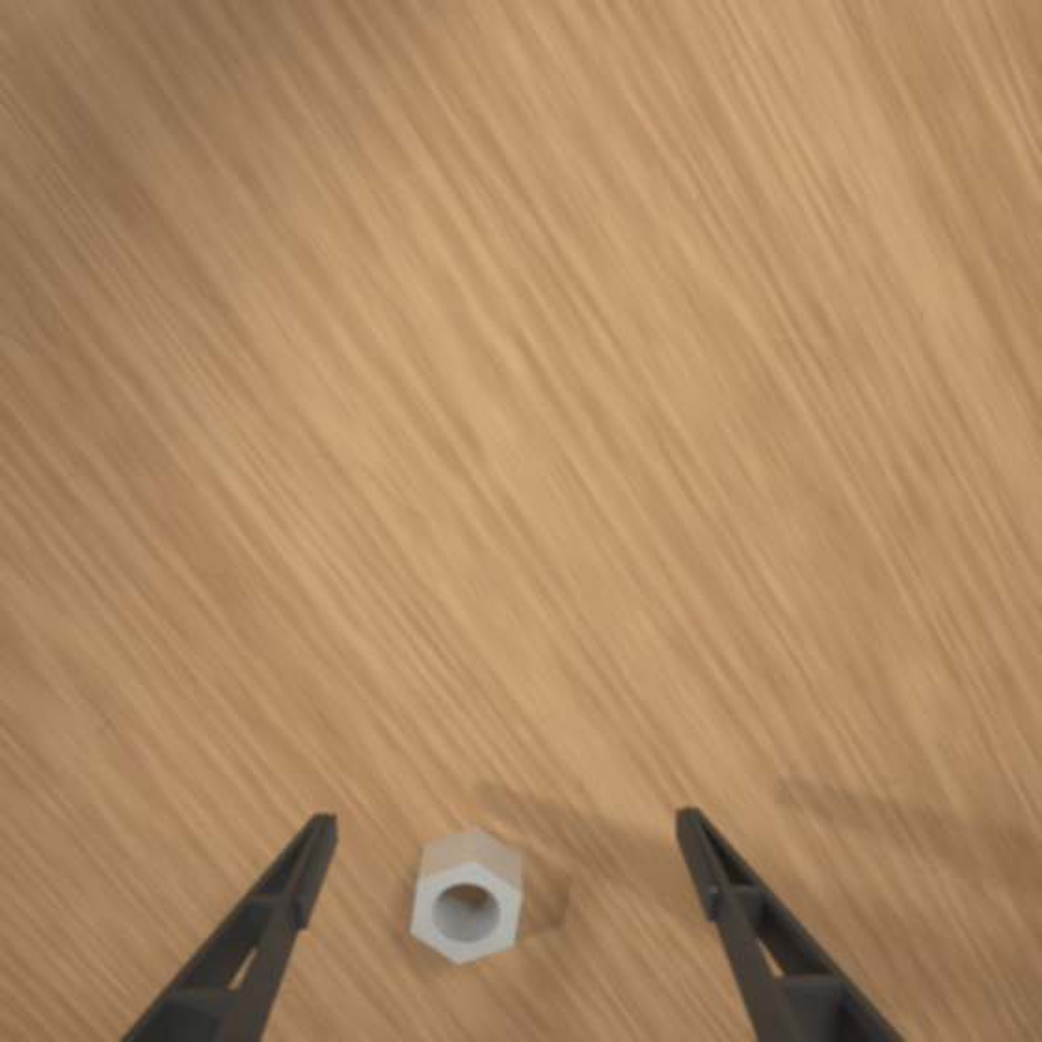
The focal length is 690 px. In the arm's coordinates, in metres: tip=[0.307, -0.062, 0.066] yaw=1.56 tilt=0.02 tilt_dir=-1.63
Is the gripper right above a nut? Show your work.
Nut: at (460, 918)
Where the gripper would land: (509, 747)
Error right in the image ≈ -0.014 m
Error up in the image ≈ -0.045 m
Image right, in the arm's axes = (cos(yaw), sin(yaw)) = (cos(1.56), sin(1.56)) = (0.011, 1.000)
Image up, in the arm's axes = (-sin(yaw), cos(yaw)) = (-1.000, 0.011)
Move = error right * image right + error up * image up = -0.014 * (0.011, 1.000) + (-0.045) * (-1.000, 0.011) = (0.045, -0.014) m
Target = tip + move = (0.307, -0.062) + (0.045, -0.014) = (0.352, -0.076) m
Distance to move = sqrt(0.045^2 + (-0.014)^2) = 0.047 m
Lined up (within 0.02 m)? 0.047 >= 0.02, so no
